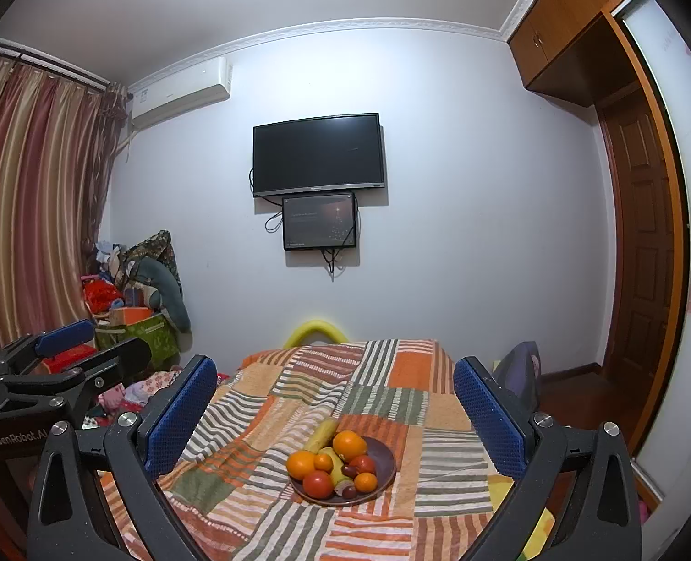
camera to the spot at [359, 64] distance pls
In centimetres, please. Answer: 138.4 centimetres
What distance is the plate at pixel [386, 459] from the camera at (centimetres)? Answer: 44.1 centimetres
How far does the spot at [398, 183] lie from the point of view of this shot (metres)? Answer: 1.468 metres
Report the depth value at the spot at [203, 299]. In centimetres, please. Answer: 164.7 centimetres
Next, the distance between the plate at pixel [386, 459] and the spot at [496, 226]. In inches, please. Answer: 56.4 inches
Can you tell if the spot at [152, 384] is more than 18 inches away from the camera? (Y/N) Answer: Y
